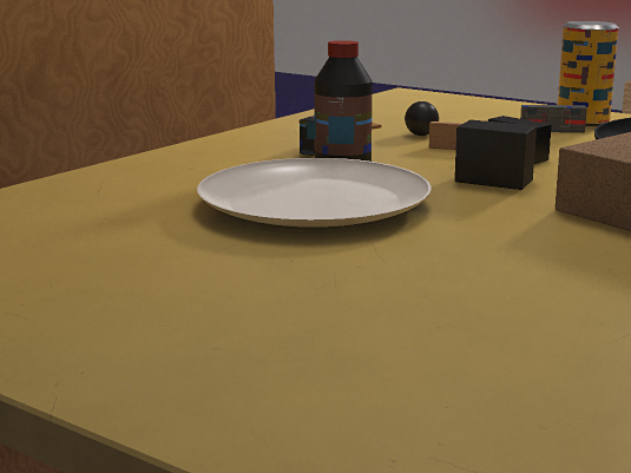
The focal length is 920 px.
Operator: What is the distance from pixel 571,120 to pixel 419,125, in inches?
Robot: 7
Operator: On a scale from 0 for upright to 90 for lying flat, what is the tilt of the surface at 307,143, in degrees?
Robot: 0
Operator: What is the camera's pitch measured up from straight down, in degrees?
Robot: 72
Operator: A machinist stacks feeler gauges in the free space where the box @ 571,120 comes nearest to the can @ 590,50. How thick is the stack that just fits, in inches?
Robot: 1
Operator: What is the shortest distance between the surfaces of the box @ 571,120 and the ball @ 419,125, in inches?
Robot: 4
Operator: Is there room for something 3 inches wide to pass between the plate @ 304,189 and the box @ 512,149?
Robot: no
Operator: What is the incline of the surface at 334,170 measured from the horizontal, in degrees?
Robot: 25
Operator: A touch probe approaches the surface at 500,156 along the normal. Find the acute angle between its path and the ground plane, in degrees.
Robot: 0
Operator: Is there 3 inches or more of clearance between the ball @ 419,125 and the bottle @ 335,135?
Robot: yes
